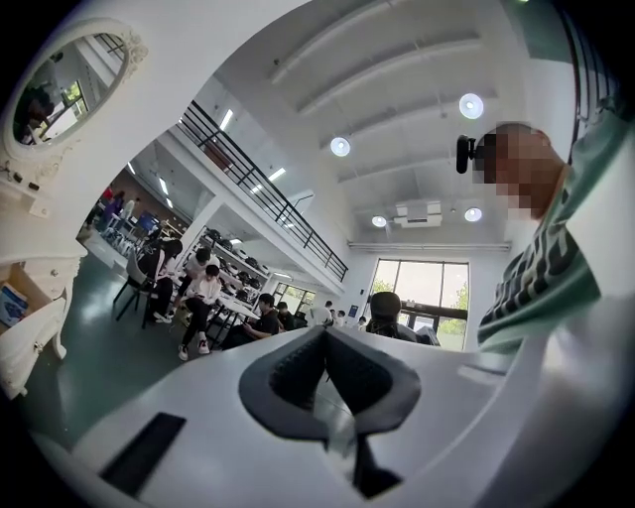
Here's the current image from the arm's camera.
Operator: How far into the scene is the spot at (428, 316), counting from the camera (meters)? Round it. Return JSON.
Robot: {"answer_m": 4.2}
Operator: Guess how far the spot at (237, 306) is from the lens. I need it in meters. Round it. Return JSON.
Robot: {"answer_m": 2.2}
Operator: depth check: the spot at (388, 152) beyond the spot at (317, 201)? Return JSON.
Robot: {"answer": false}
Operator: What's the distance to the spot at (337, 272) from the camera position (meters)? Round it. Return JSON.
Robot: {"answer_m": 6.4}
